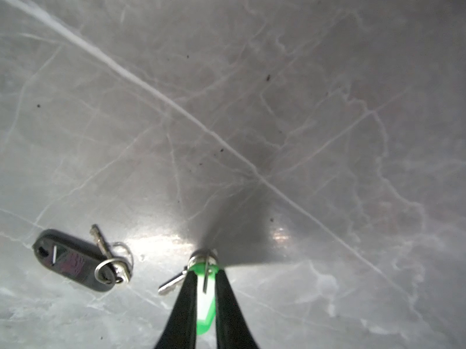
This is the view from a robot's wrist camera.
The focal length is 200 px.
Side to side, the width of the black-fob key is about 0.9 inches.
The overall length of the black-fob key works out to 1.9 inches.
The black-fob key has a depth from the camera of 4.2 inches.
